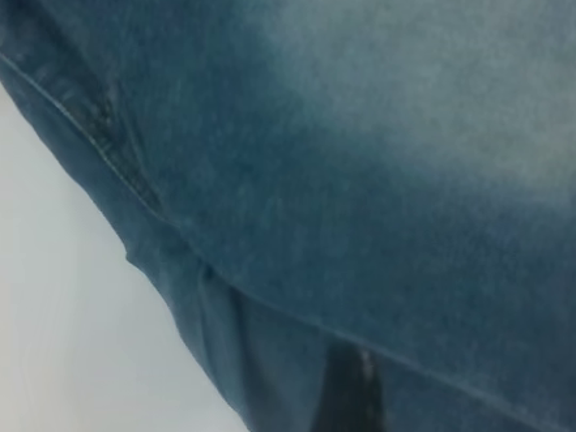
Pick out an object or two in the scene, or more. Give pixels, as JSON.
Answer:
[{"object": "leg", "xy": [430, 127]}]

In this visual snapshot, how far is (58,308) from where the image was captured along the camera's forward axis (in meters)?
0.362

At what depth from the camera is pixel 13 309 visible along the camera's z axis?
377 millimetres

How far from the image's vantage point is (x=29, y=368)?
0.367 meters

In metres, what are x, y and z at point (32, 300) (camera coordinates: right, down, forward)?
(-0.120, 0.040, 0.372)

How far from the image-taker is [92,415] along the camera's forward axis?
0.341 metres

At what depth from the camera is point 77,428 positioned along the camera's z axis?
0.343 meters

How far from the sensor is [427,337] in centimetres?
26.1

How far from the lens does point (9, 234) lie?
0.386 metres

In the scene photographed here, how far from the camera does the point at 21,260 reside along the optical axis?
0.379m
